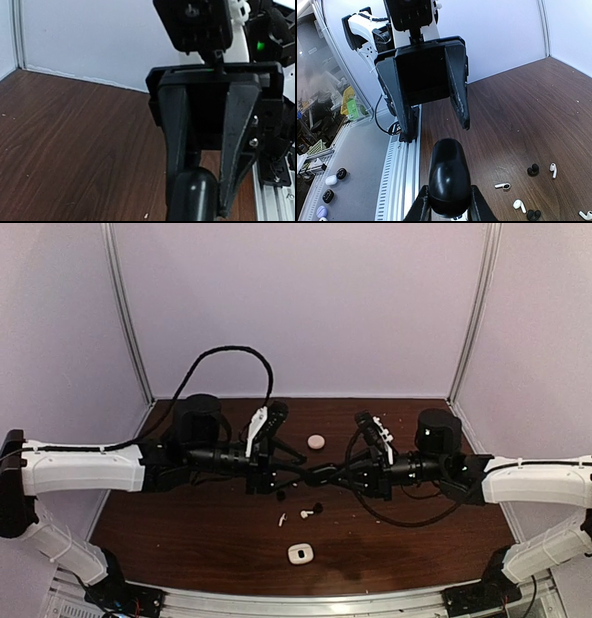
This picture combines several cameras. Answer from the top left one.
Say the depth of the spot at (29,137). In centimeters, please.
The camera is 50.1 centimeters from the spot at (29,137).
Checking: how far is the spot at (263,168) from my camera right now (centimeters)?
That's 46.4 centimeters.
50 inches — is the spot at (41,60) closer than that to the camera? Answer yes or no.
Yes.
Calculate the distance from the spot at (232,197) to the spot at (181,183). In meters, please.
I'd say 0.035 meters.
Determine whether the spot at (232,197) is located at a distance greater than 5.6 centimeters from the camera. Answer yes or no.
Yes.
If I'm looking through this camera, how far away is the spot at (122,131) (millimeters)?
The depth is 544 millimeters.
